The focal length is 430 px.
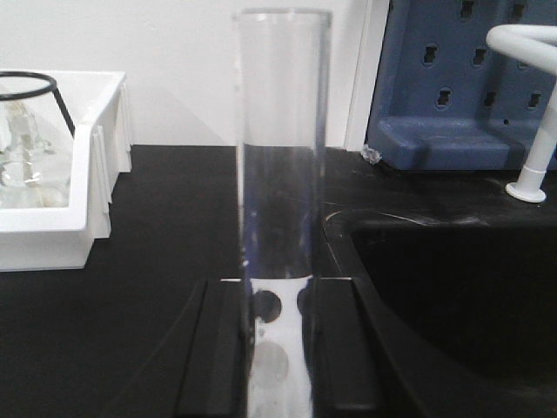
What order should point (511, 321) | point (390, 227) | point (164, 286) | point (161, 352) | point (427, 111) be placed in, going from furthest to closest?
1. point (427, 111)
2. point (511, 321)
3. point (390, 227)
4. point (164, 286)
5. point (161, 352)

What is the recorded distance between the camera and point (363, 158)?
596 millimetres

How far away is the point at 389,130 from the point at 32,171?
406 millimetres

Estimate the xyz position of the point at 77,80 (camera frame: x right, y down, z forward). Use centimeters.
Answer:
(-22.1, -13.2, 47.8)

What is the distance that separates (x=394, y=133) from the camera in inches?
21.60

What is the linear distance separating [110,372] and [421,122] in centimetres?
48.1

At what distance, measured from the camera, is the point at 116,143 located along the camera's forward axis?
0.473m

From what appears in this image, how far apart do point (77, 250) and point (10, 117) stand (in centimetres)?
12.8

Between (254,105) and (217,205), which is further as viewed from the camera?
(217,205)

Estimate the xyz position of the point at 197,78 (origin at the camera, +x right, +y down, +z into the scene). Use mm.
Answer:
(-105, -157, 560)

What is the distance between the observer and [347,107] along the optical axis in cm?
60.4

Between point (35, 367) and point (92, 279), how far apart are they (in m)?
0.086

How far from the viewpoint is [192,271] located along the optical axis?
1.195ft

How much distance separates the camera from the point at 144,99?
565 millimetres

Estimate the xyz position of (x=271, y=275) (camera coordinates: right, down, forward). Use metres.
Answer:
(-0.002, 0.018, 0.101)

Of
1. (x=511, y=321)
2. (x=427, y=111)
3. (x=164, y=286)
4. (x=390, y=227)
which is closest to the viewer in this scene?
(x=164, y=286)

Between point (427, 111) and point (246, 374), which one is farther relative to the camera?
point (427, 111)

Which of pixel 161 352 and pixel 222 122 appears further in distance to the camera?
pixel 222 122

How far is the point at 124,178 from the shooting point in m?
0.505

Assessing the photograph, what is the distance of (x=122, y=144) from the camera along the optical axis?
0.488 meters

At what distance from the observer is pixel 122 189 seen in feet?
1.573

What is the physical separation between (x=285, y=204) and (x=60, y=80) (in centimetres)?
46.7

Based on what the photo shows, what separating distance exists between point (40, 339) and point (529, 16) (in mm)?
593
